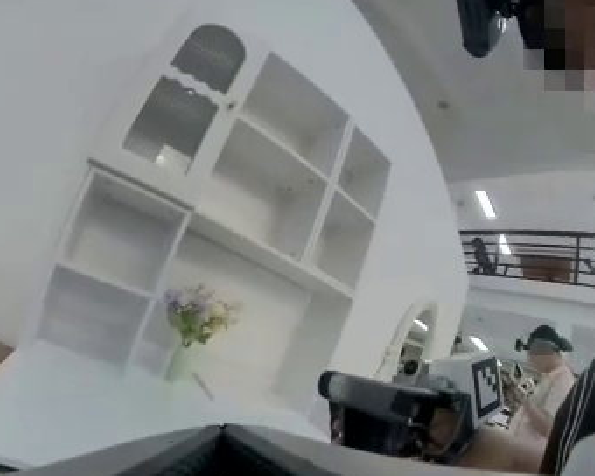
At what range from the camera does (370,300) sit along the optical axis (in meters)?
1.520

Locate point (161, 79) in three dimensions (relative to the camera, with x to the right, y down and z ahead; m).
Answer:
(-0.341, -0.459, 0.642)

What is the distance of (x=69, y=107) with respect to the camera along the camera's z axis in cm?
68.6

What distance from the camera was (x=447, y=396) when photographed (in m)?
0.206

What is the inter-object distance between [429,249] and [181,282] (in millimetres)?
1814

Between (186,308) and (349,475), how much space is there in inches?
28.61

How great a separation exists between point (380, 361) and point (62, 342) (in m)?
1.728

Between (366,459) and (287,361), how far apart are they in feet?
3.826

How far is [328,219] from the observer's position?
1266 mm

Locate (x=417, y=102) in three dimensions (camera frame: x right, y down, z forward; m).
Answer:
(2.051, -2.285, 4.412)

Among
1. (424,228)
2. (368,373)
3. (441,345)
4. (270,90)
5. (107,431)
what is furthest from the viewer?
(441,345)

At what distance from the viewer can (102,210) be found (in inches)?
28.40

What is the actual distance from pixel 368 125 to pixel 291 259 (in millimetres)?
1095

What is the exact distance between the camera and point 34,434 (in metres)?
0.190

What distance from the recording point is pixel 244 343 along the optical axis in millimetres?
1012

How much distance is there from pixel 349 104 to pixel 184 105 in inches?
41.22

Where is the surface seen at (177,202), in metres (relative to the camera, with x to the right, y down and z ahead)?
(-0.305, -0.104, 0.649)

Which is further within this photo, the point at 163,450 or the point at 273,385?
the point at 273,385

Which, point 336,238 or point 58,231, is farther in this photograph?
point 336,238

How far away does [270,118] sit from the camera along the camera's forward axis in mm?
1175

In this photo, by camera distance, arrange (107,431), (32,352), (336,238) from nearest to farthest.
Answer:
(107,431), (32,352), (336,238)

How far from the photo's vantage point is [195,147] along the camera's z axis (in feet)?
2.254

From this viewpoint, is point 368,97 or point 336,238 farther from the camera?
point 368,97
